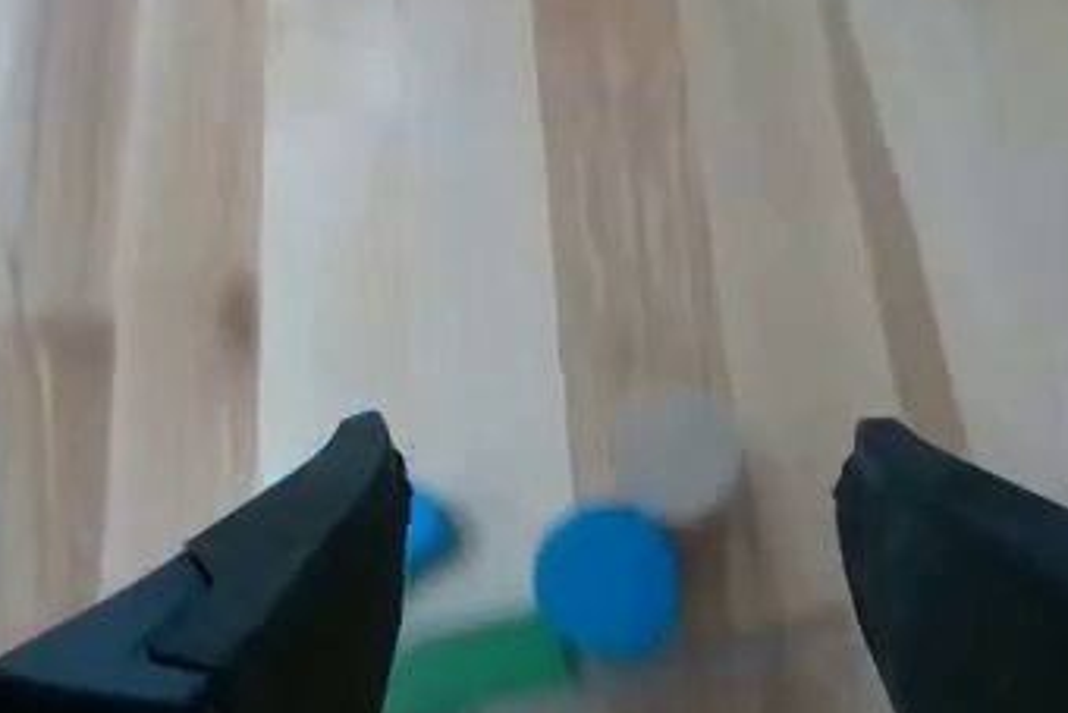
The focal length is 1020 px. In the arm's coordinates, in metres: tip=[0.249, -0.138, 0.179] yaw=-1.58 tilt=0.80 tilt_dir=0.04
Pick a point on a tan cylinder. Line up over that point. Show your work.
Tan cylinder: at (680, 460)
Going straight down, the gripper lands at: (604, 619)
Offset right in the picture ≈ 0.017 m
Offset up in the picture ≈ 0.032 m
Picture right, in the arm's axes = (cos(yaw), sin(yaw)) = (cos(-1.58), sin(-1.58)) = (-0.009, -1.000)
Picture up, in the arm's axes = (-sin(yaw), cos(yaw)) = (1.000, -0.009)
Move = offset right · picture right + offset up · picture up = 0.017 · (-0.009, -1.000) + 0.032 · (1.000, -0.009) = (0.032, -0.017) m
Goal = tip + move = (0.249, -0.138) + (0.032, -0.017) = (0.281, -0.155) m
Length of the move = √(0.032² + (-0.017)²) = 0.036 m
Already lined up (within 0.02 m)? 0.036 ≥ 0.02, so no
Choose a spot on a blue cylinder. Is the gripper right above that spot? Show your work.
Blue cylinder: at (607, 576)
Going straight down, the gripper lands at: (604, 619)
Offset right in the picture ≈ 0.001 m
Offset up in the picture ≈ 0.008 m
Picture right, in the arm's axes = (cos(yaw), sin(yaw)) = (cos(-1.58), sin(-1.58)) = (-0.009, -1.000)
Picture up, in the arm's axes = (-sin(yaw), cos(yaw)) = (1.000, -0.009)
Move = offset right · picture right + offset up · picture up = 0.001 · (-0.009, -1.000) + 0.008 · (1.000, -0.009) = (0.008, -0.001) m
Goal = tip + move = (0.249, -0.138) + (0.008, -0.001) = (0.257, -0.139) m
Length of the move = √(0.008² + (-0.001)²) = 0.008 m
Lined up (within 0.02 m)? 0.008 < 0.02, so yes
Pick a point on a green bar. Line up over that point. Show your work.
Green bar: at (466, 661)
Going straight down, the gripper lands at: (604, 619)
Offset right in the picture ≈ -0.033 m
Offset up in the picture ≈ -0.003 m
Picture right, in the arm's axes = (cos(yaw), sin(yaw)) = (cos(-1.58), sin(-1.58)) = (-0.009, -1.000)
Picture up, in the arm's axes = (-sin(yaw), cos(yaw)) = (1.000, -0.009)
Move = offset right · picture right + offset up · picture up = -0.033 · (-0.009, -1.000) + (-0.003) · (1.000, -0.009) = (-0.003, 0.033) m
Goal = tip + move = (0.249, -0.138) + (-0.003, 0.033) = (0.246, -0.105) m
Length of the move = √((-0.003)² + 0.033²) = 0.033 m
Already lined up (within 0.02 m)? 0.033 ≥ 0.02, so no
